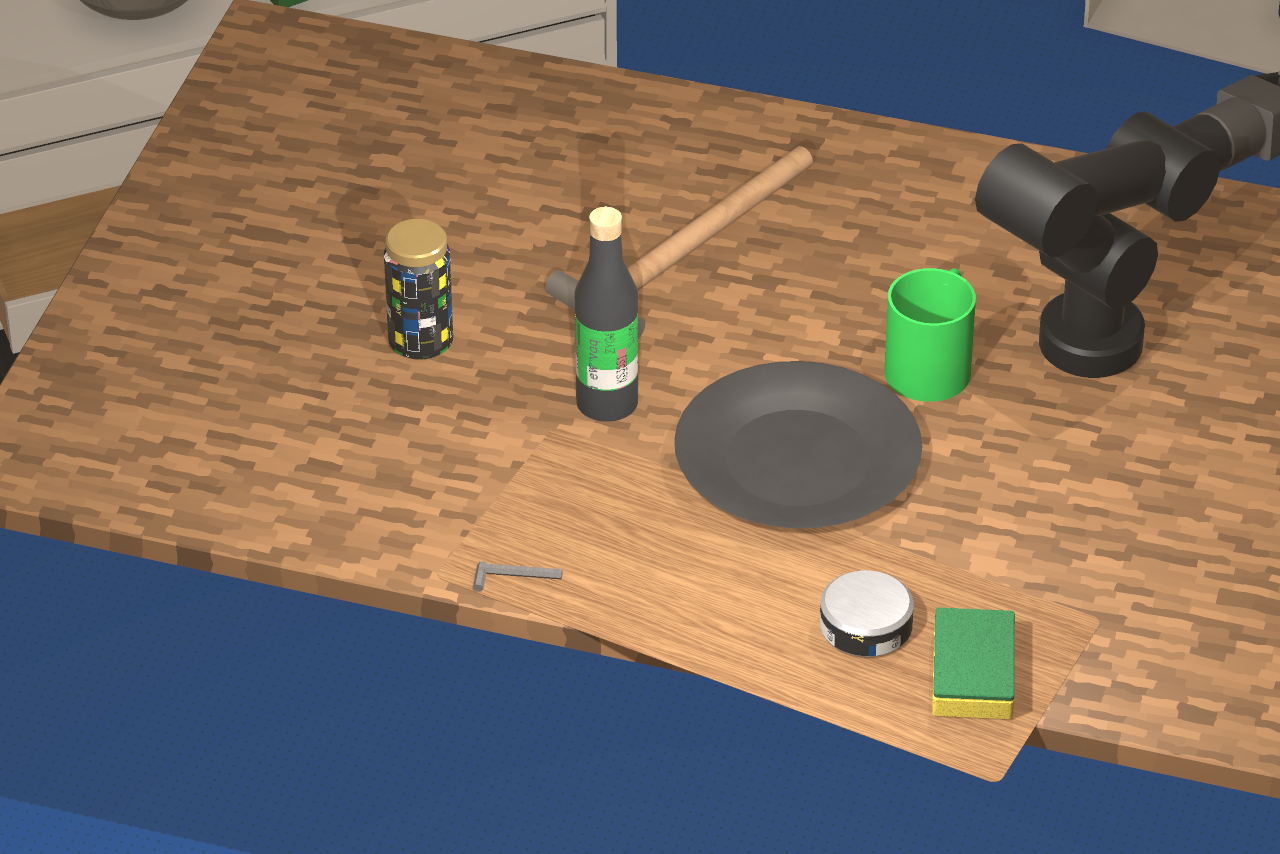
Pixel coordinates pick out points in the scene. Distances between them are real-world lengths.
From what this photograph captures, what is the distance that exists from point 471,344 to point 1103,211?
0.638m

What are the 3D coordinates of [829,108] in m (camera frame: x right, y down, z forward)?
(0.198, -0.332, 4.714)

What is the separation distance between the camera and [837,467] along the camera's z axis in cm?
429.9

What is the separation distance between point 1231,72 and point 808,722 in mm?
1373

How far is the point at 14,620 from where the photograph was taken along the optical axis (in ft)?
17.672

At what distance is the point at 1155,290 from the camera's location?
177.06 inches

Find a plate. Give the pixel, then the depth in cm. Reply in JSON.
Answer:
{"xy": [798, 444], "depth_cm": 432.3}

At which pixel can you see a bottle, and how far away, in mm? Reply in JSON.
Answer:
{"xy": [606, 325], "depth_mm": 4272}

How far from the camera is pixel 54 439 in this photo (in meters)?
4.337

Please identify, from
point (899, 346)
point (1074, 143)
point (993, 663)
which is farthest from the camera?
point (1074, 143)

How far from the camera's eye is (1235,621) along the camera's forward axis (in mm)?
4151

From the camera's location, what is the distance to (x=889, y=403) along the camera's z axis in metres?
4.344

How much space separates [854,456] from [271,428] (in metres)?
0.561

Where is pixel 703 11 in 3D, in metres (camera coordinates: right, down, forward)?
(0.088, -0.577, 6.272)

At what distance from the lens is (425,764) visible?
521.1cm

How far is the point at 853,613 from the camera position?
4109 mm

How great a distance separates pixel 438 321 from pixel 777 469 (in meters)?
0.368

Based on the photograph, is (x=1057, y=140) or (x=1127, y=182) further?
(x=1057, y=140)

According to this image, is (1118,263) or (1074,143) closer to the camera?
(1118,263)
